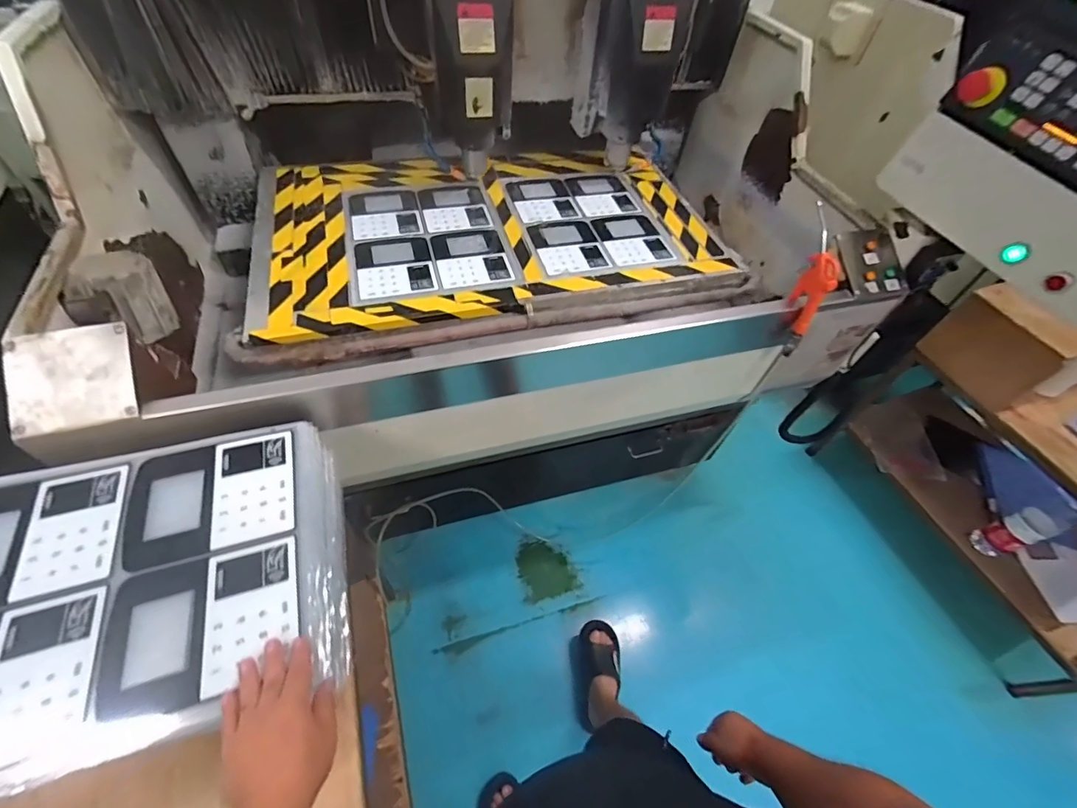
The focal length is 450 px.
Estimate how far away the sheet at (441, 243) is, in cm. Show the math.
Endpoints: (346, 250), (502, 235)
Physical size ≈ 33.7 cm
Apparent size = √((502 − 346)² + (250 − 235)²) = 157 px
Depth = focal length × physical size ÷ apparent size = 450 × 33.7 ÷ 157 = 96.6 cm
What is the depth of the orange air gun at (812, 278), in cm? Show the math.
Endpoints: (824, 211), (782, 354)
Physical size ≈ 26.4 cm
Apparent size = √((824 − 782)² + (354 − 211)²) = 149 px
Depth = focal length × physical size ÷ apparent size = 450 × 26.4 ÷ 149 = 79.7 cm
